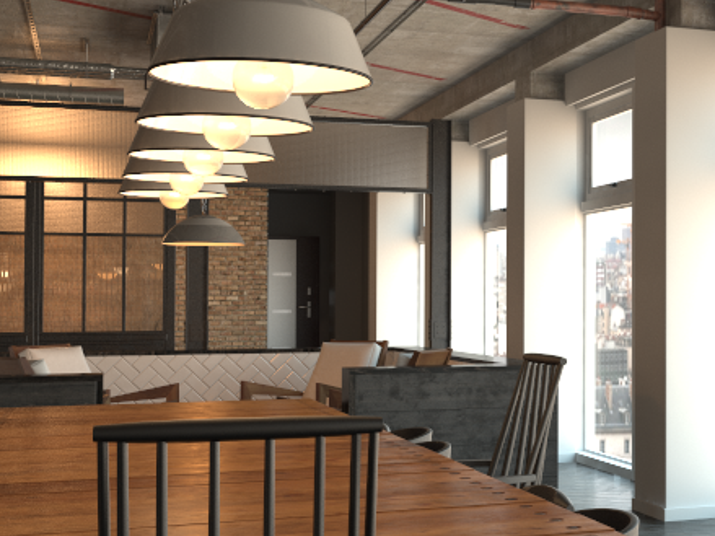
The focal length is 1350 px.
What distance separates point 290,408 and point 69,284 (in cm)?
745

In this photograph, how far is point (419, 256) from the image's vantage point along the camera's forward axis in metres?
15.5

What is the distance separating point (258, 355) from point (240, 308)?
5.55m

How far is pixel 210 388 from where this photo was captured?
1076 cm

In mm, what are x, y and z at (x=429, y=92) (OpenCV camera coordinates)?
(671, -1607, 12599)

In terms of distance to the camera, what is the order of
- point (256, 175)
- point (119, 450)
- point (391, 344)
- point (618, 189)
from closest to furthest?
point (119, 450), point (618, 189), point (256, 175), point (391, 344)

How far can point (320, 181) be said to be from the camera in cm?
1169

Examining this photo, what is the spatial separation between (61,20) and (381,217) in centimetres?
598

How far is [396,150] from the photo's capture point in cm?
1181

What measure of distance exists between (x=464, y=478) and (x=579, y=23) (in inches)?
249

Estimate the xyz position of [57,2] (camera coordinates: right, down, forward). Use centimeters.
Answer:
(-183, -169, 939)

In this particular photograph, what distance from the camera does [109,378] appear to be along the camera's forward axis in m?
10.6

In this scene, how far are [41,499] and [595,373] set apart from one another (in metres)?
7.23

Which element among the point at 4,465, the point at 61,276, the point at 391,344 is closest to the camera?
the point at 4,465

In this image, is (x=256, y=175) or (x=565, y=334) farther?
(x=256, y=175)

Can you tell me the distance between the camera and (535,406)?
12.7ft

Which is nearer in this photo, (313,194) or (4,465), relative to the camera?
(4,465)

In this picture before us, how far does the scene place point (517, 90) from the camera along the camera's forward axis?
405 inches

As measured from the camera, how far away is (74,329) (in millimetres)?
12383

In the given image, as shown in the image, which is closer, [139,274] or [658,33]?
[658,33]

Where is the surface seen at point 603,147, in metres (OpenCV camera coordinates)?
(1.77, -0.88, 9.73)

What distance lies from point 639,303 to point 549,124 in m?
2.75

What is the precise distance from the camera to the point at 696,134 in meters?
7.18
